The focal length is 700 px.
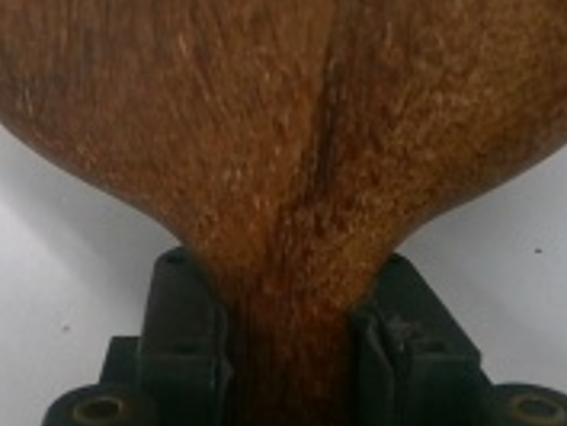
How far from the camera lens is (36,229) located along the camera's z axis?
10.7 centimetres

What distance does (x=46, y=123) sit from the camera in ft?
0.214

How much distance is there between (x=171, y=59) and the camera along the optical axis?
0.063 metres

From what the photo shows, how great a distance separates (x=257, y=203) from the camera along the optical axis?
0.218ft

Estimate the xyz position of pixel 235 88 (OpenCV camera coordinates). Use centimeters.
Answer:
(-0.4, -1.1, 6.3)

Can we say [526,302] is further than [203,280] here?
Yes

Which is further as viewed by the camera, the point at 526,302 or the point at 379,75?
the point at 526,302

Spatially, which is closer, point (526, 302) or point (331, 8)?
point (331, 8)

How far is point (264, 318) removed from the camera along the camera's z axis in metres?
0.070

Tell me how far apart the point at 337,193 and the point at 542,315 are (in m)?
0.065

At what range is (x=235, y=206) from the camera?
0.067 meters

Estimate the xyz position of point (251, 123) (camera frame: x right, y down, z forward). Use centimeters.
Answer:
(-0.3, -0.8, 6.4)

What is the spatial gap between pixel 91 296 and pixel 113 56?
55 mm

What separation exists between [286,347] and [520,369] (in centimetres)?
6.1

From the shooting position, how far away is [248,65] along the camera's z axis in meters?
0.063

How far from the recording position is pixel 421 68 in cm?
6.5

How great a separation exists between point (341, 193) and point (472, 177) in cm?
1.3

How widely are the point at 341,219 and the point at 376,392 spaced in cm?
1.7

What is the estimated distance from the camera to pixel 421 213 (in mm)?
70

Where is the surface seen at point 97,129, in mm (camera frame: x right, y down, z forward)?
(-18, -8, 65)

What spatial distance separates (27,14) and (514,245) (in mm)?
84
